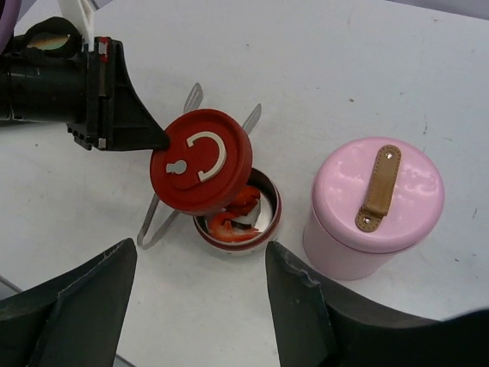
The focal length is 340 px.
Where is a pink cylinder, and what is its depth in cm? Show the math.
Location: (346, 253)
Edges: (333, 152), (397, 252)
Size in the image = sqrt((397 - 333)^2 + (252 - 152)^2) = 119 px
Physical size: about 10.3 cm
Distance from the camera = focal length * physical size / size in the image = 340 * 10.3 / 119 = 29.4 cm
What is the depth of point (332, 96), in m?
0.522
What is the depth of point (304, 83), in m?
0.540
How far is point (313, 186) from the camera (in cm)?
31.8
